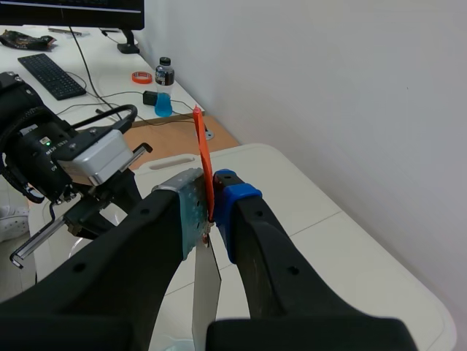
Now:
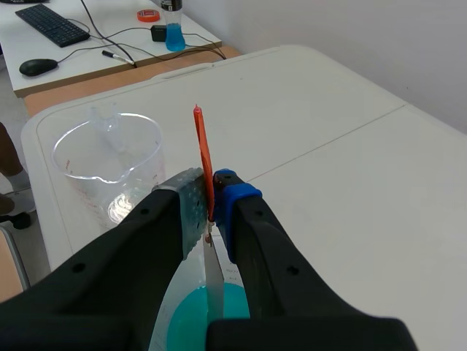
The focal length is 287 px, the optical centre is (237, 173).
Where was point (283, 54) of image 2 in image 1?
[252, 152]
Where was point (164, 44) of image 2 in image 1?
[153, 108]
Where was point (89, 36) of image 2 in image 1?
[85, 92]
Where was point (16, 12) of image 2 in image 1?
[18, 59]
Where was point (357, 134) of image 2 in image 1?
[300, 236]
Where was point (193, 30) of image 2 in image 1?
[180, 97]
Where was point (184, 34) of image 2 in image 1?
[172, 101]
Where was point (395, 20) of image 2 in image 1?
[341, 137]
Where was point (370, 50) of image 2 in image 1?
[323, 153]
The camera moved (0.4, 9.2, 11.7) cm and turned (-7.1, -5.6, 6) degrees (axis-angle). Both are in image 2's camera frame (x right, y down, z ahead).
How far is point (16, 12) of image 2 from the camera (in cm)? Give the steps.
In image 1: (18, 59)
Lens distortion: too large to triangulate
Depth ~ 113.7 cm
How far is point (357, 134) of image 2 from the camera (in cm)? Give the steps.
In image 1: (300, 236)
Lens distortion: small
Without the rotation = (300, 236) rotated by (7.1, 5.6, -6) degrees = (333, 192)
Disparity in y = 192 - 134 = 58 px
Pixels from centre = 192 - 173 = 19 px
Depth = (focal length * move down - pixels from centre * move ahead) / disparity = (287 * 9.2 - 19 * 11.7) / 58 = (2640.4 - 222.3) / 58 = 2418.1 / 58 = 41.7 cm
